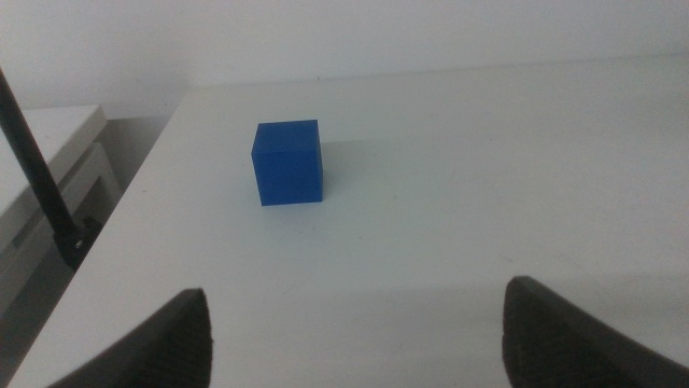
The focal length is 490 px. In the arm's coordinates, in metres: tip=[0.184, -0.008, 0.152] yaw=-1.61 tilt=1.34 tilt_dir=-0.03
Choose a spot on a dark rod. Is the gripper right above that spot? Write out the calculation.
Dark rod: at (58, 216)
Spot straight below the gripper: below the picture
Error right in the picture ≈ -0.248 m
Error up in the picture ≈ 0.245 m
Picture right, in the arm's axes = (cos(yaw), sin(yaw)) = (cos(-1.61), sin(-1.61)) = (-0.039, -0.999)
Picture up, in the arm's axes = (-sin(yaw), cos(yaw)) = (0.999, -0.039)
Move = error right * picture right + error up * picture up = -0.248 * (-0.039, -0.999) + 0.245 * (0.999, -0.039) = (0.254, 0.238) m
Target = tip + move = (0.184, -0.008) + (0.254, 0.238) = (0.438, 0.230) m
Length of the move = sqrt(0.254^2 + 0.238^2) = 0.348 m
Lined up (within 0.02 m)? 0.348 >= 0.02, so no
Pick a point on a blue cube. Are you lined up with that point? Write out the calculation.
Blue cube: at (285, 152)
Spot straight below the gripper: below the picture
Error right in the picture ≈ -0.051 m
Error up in the picture ≈ 0.239 m
Picture right, in the arm's axes = (cos(yaw), sin(yaw)) = (cos(-1.61), sin(-1.61)) = (-0.039, -0.999)
Picture up, in the arm's axes = (-sin(yaw), cos(yaw)) = (0.999, -0.039)
Move = error right * picture right + error up * picture up = -0.051 * (-0.039, -0.999) + 0.239 * (0.999, -0.039) = (0.241, 0.042) m
Target = tip + move = (0.184, -0.008) + (0.241, 0.042) = (0.425, 0.034) m
Length of the move = sqrt(0.241^2 + 0.042^2) = 0.245 m
Lined up (within 0.02 m)? 0.245 >= 0.02, so no
